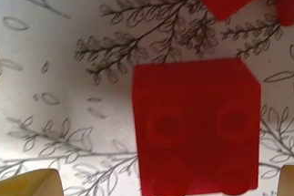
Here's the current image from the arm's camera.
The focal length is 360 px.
Exceeds 2.6 inches in width: the small red lego at <195, 126>? Write 1 for yes and 0 for no.
Answer:
0
Where along the depth axis is the small red lego at <195, 126>, counting from the camera, in inches?
Answer:
3.4 inches
